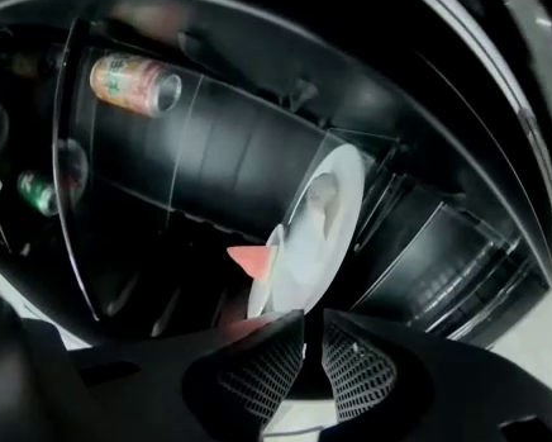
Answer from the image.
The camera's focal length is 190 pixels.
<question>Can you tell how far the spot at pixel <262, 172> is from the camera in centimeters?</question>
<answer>33.3cm.</answer>
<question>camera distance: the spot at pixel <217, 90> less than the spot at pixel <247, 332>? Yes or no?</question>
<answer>No.</answer>
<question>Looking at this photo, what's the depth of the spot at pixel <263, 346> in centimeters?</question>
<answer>7.2cm.</answer>
